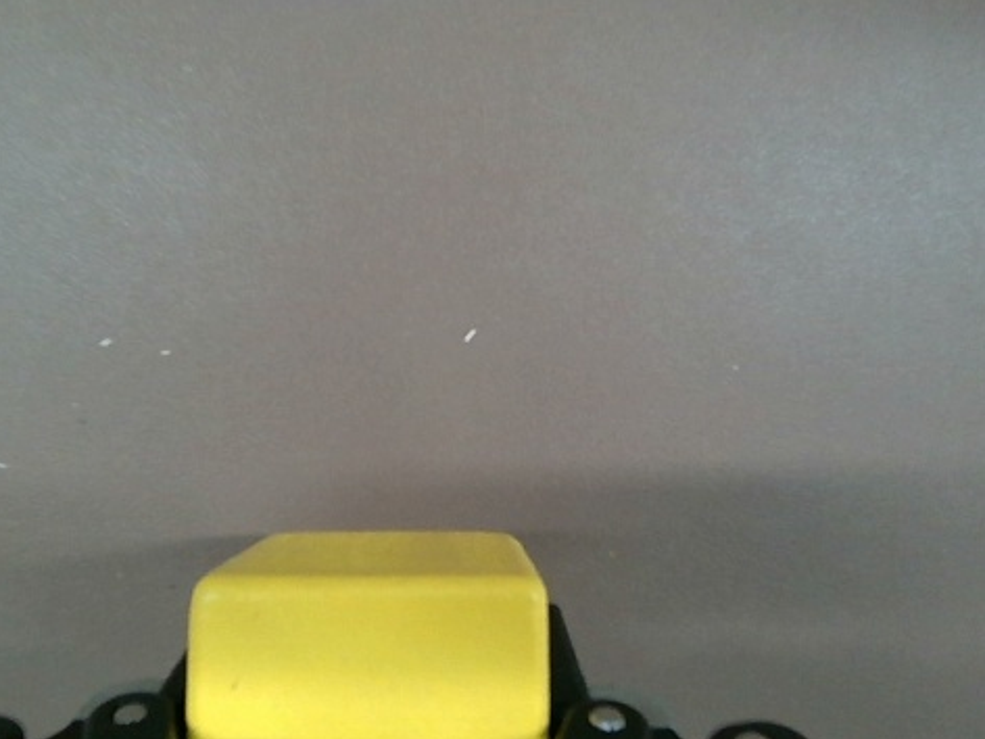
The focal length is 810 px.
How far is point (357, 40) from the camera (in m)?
0.18
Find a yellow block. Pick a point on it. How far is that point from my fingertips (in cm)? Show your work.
Where the fingertips would meet: pixel (394, 648), depth ≈ 16.4 cm
Yellow block: pixel (370, 664), depth ≈ 10.9 cm
Ahead = object depth - fingertip depth = 10.9 - 16.4 = -5.5 cm
Right of the fingertips ≈ 0.0 cm
Down from the fingertips ≈ -1.8 cm
Distance = √(ahead² + right² + down²) = √((-5.5)² + 0.0² + (-1.8)²) = 5.8 cm
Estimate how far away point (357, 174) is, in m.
0.18
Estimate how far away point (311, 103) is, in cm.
17.9
